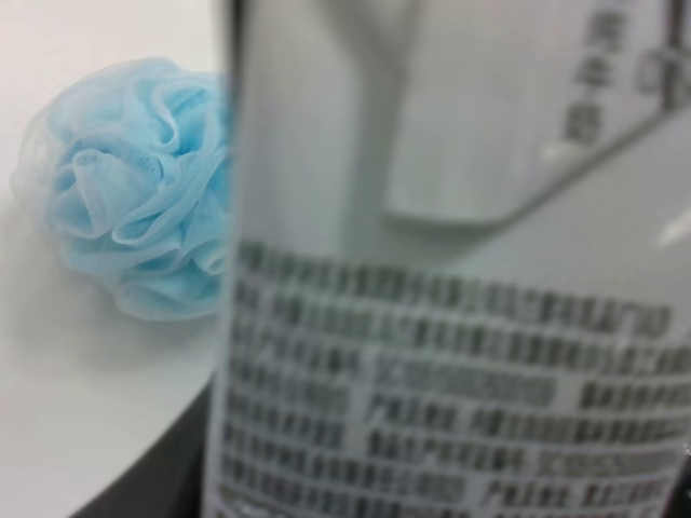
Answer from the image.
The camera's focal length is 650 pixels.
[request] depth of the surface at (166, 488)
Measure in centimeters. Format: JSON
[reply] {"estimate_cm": 8.0}
